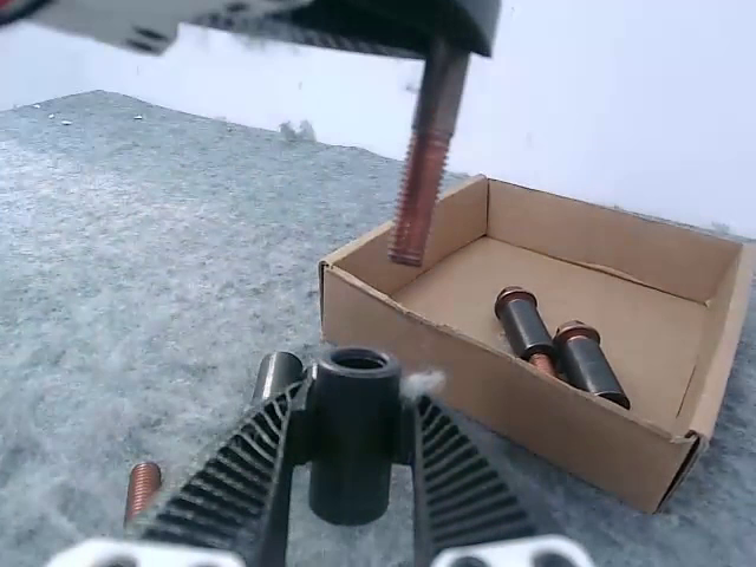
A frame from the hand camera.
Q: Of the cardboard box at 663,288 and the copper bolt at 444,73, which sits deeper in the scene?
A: Looks like the cardboard box.
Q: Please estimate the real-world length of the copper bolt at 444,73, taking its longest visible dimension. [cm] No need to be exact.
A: It measures roughly 5 centimeters.
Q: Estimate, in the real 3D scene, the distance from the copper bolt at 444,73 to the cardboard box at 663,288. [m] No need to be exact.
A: About 0.23 meters.
